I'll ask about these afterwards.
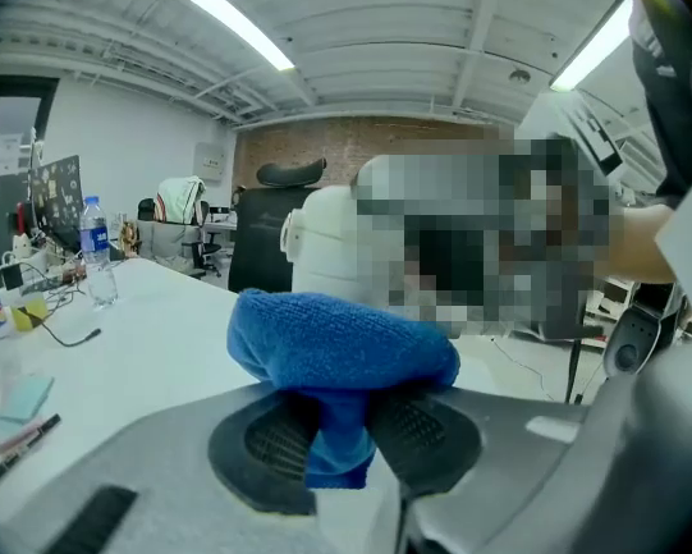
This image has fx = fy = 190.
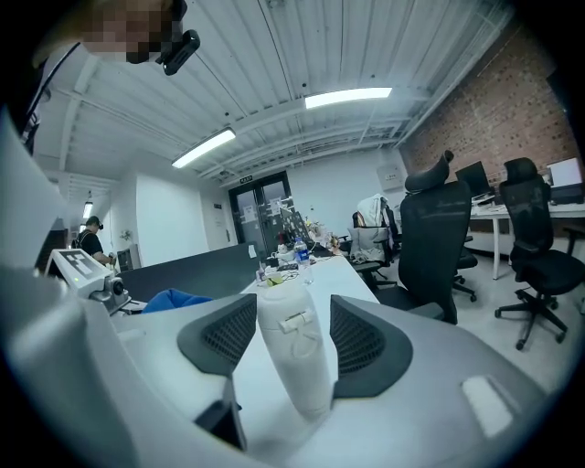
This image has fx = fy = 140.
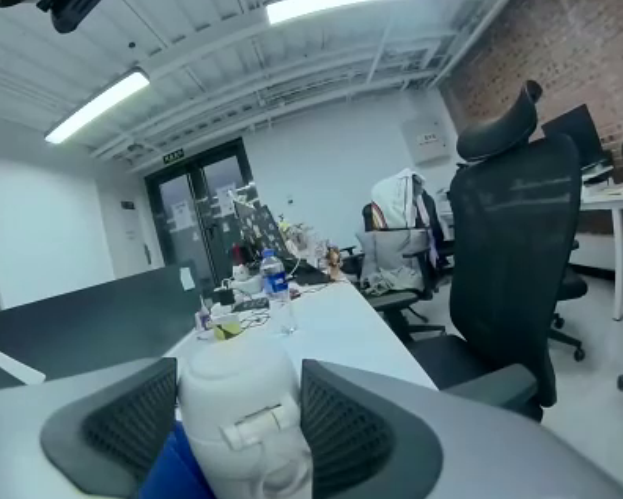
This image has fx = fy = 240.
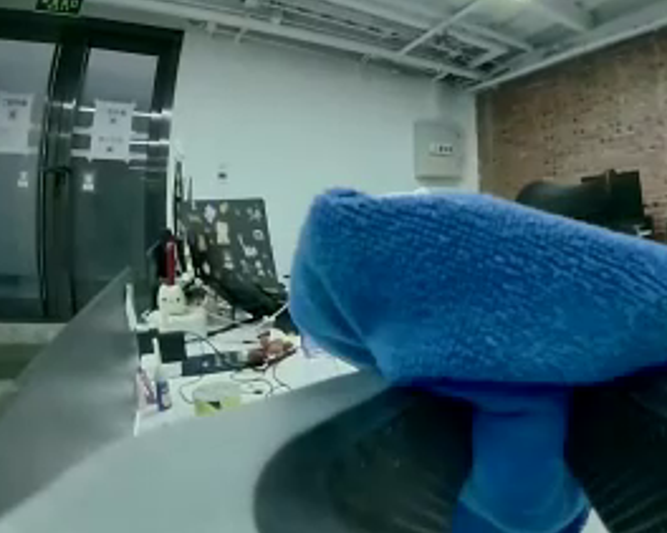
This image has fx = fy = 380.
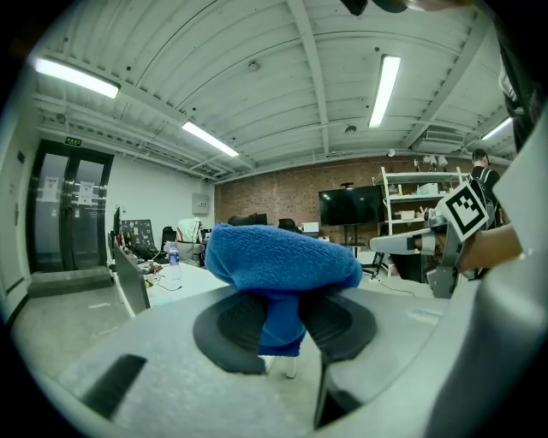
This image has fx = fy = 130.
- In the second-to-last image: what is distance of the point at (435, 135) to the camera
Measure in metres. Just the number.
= 3.79
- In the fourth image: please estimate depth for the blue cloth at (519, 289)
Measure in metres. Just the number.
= 0.06
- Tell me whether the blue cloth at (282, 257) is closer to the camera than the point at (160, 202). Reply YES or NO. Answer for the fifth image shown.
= YES.
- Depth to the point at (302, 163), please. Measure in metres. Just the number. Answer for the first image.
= 2.69
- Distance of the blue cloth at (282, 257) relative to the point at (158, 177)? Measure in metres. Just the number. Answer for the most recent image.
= 3.96
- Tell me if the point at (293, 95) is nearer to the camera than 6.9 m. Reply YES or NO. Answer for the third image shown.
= YES.
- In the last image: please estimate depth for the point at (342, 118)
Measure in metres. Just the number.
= 1.84
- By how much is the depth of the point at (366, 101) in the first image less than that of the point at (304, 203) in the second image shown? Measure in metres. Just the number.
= 1.27
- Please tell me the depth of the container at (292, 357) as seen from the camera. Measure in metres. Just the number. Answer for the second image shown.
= 0.10
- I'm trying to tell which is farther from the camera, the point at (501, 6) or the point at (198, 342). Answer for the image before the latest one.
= point at (501, 6)
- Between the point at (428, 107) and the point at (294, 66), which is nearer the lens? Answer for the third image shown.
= point at (294, 66)
